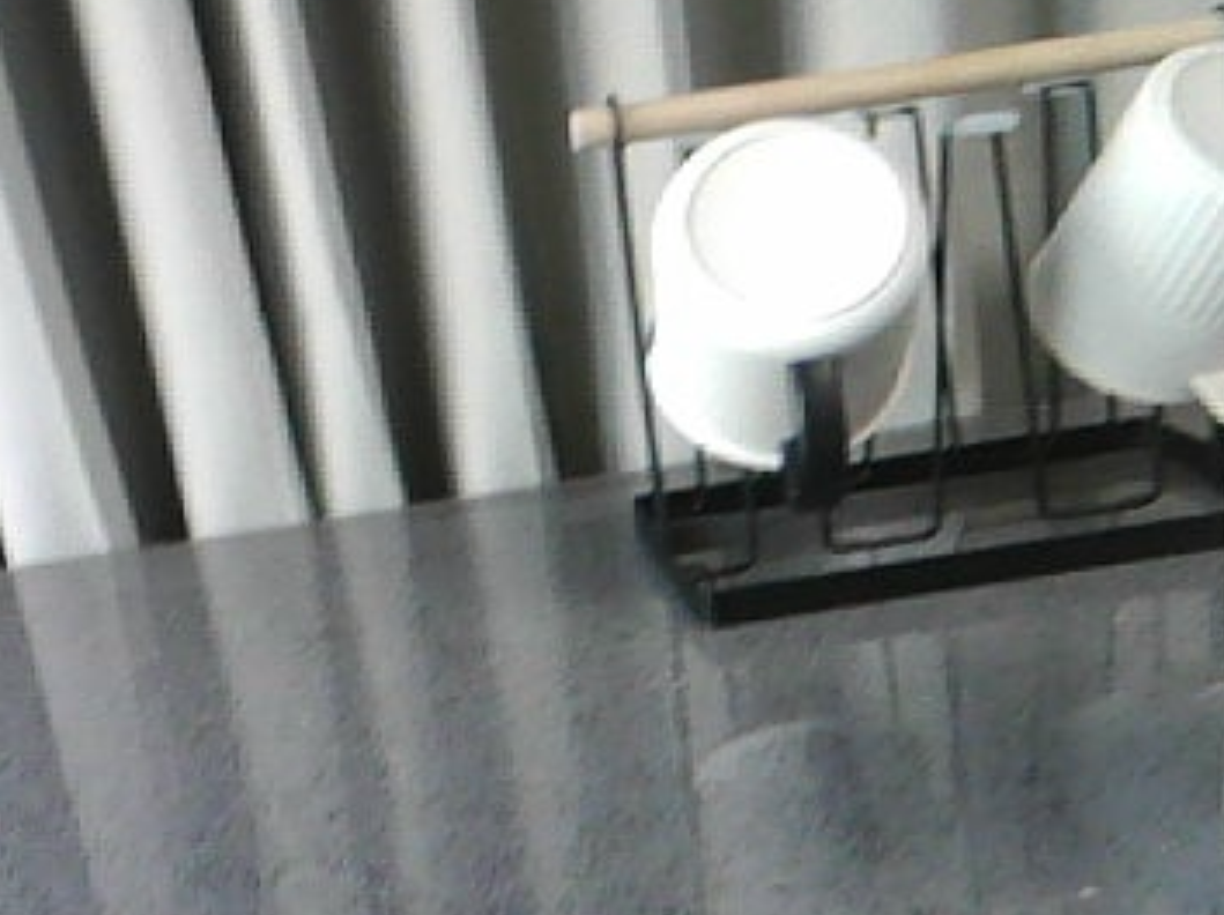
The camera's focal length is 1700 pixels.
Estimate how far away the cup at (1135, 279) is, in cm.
57.4
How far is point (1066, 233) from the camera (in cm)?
59.0
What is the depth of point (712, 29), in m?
0.762
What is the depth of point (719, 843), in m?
0.456
